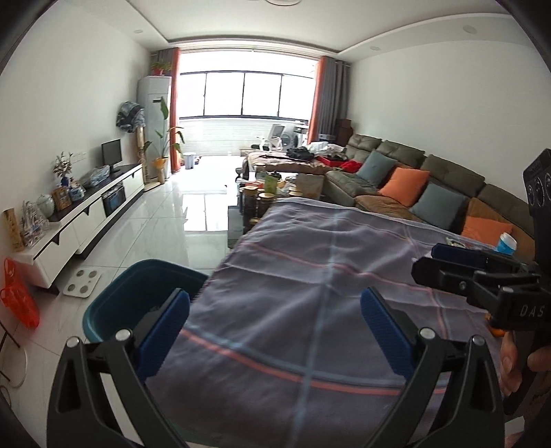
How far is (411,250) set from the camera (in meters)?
0.33

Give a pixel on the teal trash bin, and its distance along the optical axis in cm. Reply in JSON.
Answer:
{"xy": [113, 303], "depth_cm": 25.2}

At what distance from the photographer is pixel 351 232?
1.160 ft

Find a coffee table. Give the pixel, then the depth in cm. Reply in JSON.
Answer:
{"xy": [234, 223], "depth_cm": 109.5}

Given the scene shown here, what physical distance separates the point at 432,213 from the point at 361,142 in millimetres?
1697

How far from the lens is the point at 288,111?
443.1 centimetres

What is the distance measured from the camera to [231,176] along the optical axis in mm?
3280

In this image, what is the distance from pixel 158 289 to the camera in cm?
34.0

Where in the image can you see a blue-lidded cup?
(506, 241)

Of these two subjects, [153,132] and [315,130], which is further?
[315,130]

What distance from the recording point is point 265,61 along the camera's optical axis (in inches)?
129.67

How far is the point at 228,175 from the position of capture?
3350 millimetres

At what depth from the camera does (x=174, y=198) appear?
2.34 metres

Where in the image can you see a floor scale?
(82,283)

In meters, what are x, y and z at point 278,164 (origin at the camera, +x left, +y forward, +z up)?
(-0.018, 2.284, 0.712)

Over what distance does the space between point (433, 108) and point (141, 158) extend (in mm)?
3779

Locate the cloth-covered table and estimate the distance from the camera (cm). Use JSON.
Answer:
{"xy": [326, 269], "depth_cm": 26.6}

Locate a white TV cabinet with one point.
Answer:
[85,220]

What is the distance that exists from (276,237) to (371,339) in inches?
7.77

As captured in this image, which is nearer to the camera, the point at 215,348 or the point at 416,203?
the point at 215,348

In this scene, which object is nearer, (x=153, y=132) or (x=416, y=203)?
(x=416, y=203)

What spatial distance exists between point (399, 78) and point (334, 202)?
6.658 feet

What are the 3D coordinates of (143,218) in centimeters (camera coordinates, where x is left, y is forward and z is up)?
(136.7, 185.5, 10.6)
